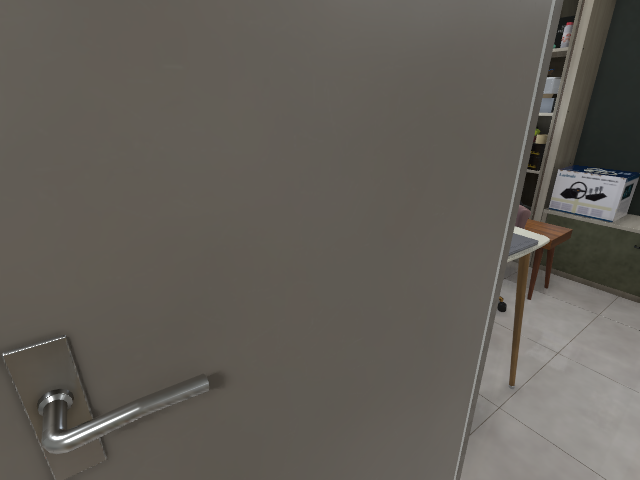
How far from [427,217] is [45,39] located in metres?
0.464

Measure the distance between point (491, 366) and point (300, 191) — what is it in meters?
1.793

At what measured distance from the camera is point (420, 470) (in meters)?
0.799

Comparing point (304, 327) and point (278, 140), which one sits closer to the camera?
point (278, 140)

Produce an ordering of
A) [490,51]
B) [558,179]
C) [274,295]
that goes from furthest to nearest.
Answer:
[558,179]
[490,51]
[274,295]

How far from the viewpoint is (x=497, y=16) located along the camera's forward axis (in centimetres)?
47.6

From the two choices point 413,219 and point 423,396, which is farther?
point 423,396

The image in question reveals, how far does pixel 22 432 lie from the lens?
298 millimetres

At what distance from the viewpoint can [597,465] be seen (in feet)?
4.223

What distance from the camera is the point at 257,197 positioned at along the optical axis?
355 mm

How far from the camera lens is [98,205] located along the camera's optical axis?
278 mm

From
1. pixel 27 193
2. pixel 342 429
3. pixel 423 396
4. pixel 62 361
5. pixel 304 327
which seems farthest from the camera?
pixel 423 396

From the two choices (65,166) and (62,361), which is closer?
(65,166)

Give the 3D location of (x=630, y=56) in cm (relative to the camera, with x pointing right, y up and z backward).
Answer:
(207.5, 122.6, -231.6)

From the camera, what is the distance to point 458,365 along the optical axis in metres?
0.743

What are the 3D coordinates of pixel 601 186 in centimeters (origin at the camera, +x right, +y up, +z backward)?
(189.7, 36.1, -233.6)

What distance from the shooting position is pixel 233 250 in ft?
1.175

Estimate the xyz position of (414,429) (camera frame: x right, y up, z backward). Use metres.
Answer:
(0.196, -0.392, -0.718)

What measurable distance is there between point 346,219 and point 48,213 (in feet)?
0.963

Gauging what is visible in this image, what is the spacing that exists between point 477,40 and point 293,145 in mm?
314

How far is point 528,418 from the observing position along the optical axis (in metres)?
1.479

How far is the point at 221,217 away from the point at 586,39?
2906mm

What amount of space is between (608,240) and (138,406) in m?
2.963
